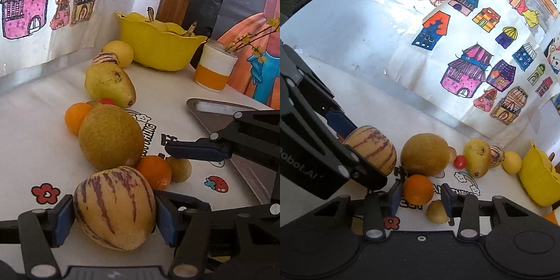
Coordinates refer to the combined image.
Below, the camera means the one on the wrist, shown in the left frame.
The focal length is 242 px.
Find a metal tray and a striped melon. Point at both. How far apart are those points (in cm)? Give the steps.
Metal tray: at (217, 115), depth ≈ 38.7 cm
Striped melon: at (115, 207), depth ≈ 12.2 cm
Gap across the image ≈ 19.4 cm
Depth gap = 38.7 - 12.2 = 26.5 cm
Straight-line distance = √(gap across the image² + depth gap²) = √(19.4² + 26.5²) = 32.8 cm
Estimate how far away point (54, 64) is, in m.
0.343
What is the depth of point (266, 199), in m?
0.227
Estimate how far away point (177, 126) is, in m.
0.321
